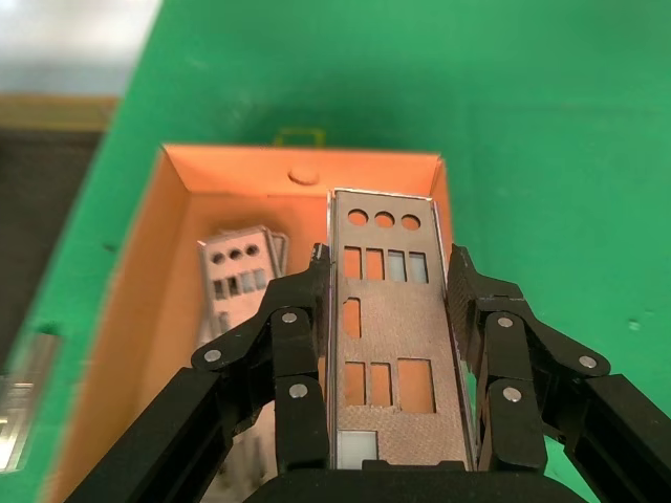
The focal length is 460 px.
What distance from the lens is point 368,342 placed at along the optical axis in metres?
0.15

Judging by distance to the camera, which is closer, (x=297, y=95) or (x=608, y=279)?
(x=608, y=279)

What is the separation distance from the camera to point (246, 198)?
287mm

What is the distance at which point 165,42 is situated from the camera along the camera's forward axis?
14.80 inches

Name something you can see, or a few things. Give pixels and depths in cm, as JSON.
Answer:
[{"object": "plate", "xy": [385, 336], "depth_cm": 15.0}, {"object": "box", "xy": [174, 304], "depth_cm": 25.5}]

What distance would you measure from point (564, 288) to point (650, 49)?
0.24m

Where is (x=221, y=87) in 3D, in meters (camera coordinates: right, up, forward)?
(-0.084, 0.123, 0.349)

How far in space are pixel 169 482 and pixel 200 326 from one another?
0.17m

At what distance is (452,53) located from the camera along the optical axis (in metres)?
0.36

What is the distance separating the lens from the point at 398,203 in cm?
19.1

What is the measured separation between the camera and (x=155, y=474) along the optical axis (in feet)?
0.26

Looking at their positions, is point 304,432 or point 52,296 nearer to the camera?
point 304,432

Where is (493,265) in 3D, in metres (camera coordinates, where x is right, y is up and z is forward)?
(0.093, -0.008, 0.262)

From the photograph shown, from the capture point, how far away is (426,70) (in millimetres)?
351

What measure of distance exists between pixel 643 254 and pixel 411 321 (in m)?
0.19

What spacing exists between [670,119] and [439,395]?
1.012 feet

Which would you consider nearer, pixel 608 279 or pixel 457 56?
pixel 608 279

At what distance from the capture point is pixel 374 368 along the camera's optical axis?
0.14 m
